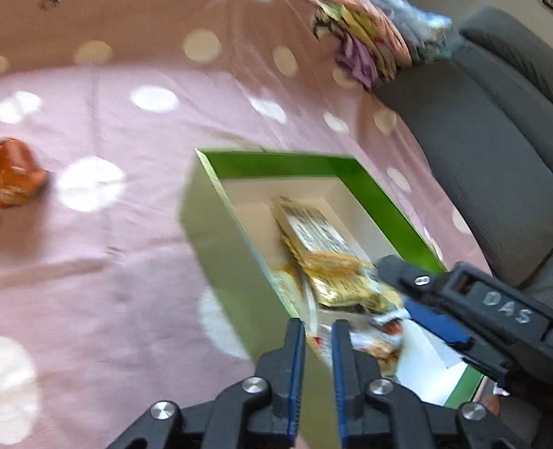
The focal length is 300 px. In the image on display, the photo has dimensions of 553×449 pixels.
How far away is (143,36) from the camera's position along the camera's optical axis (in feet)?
1.36

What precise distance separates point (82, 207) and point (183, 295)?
122 mm

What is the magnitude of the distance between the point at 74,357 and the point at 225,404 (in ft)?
0.49

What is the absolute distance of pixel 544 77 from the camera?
567 millimetres

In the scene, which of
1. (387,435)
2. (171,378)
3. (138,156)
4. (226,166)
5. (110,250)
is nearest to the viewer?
(387,435)

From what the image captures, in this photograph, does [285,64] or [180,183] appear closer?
[180,183]

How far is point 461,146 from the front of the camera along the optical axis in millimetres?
630

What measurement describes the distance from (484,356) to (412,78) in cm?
81.7

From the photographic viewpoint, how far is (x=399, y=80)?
2.436ft

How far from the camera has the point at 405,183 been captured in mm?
626

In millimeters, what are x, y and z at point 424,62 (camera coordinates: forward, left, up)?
(713, -413, 498)

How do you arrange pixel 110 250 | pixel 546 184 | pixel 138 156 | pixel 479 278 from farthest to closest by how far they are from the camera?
pixel 546 184 > pixel 138 156 > pixel 110 250 > pixel 479 278

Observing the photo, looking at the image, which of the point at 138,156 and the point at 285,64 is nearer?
the point at 138,156

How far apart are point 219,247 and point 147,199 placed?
0.10m

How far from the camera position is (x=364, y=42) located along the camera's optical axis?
0.65m

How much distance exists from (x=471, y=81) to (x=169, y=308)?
94.1 centimetres

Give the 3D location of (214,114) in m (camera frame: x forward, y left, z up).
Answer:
(0.401, 0.091, 0.157)

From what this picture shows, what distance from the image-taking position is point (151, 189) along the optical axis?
0.880 ft

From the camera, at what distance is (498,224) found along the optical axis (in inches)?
22.31

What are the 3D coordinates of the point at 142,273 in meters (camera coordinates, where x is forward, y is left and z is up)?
(0.212, 0.104, -0.035)

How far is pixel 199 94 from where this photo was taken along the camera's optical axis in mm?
417

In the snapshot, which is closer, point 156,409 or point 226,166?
point 156,409

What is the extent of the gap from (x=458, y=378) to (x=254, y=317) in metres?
0.23
